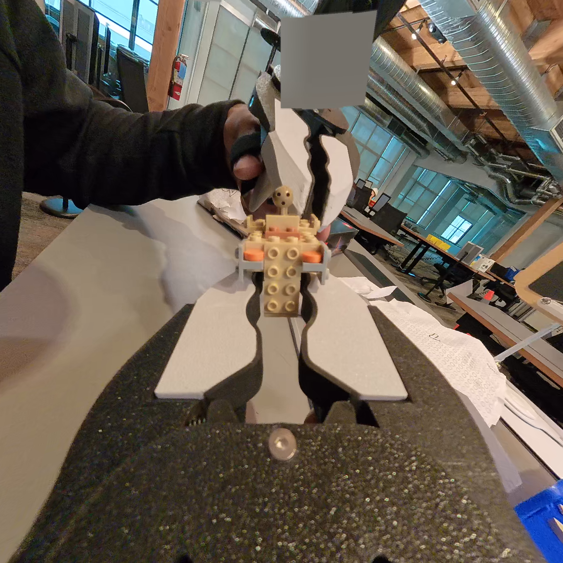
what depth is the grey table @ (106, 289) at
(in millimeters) 220 mm.
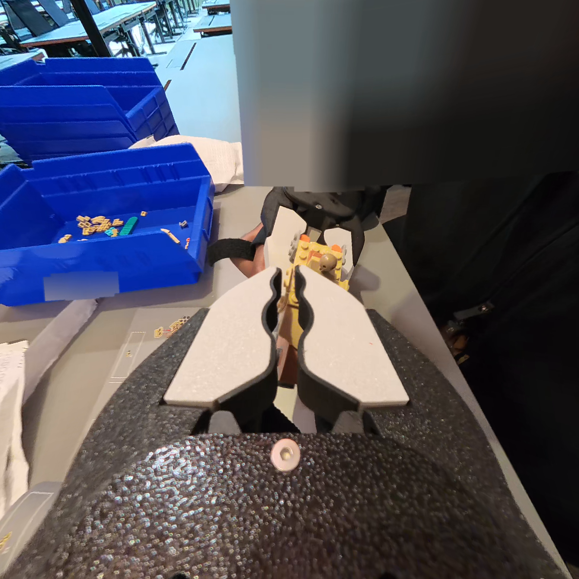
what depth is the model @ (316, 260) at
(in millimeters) 148 mm.
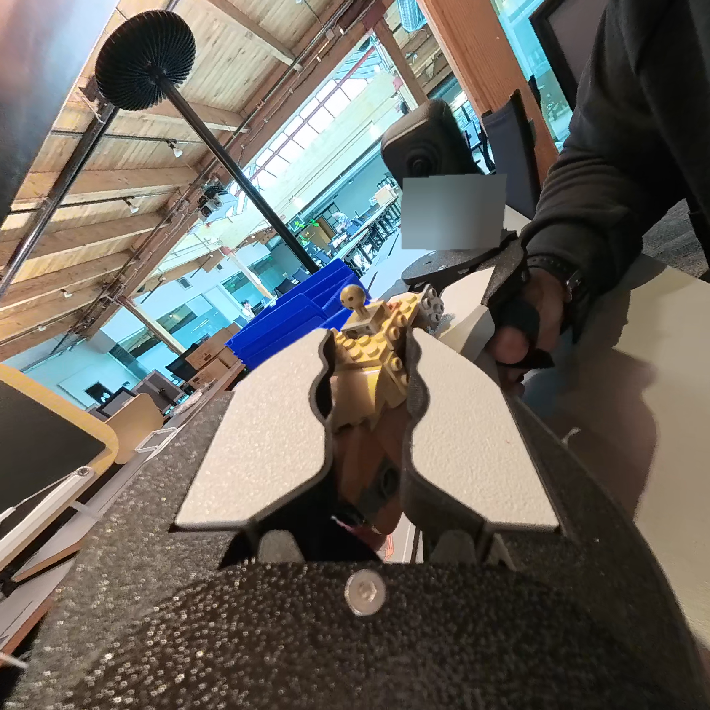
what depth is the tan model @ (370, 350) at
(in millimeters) 127 mm.
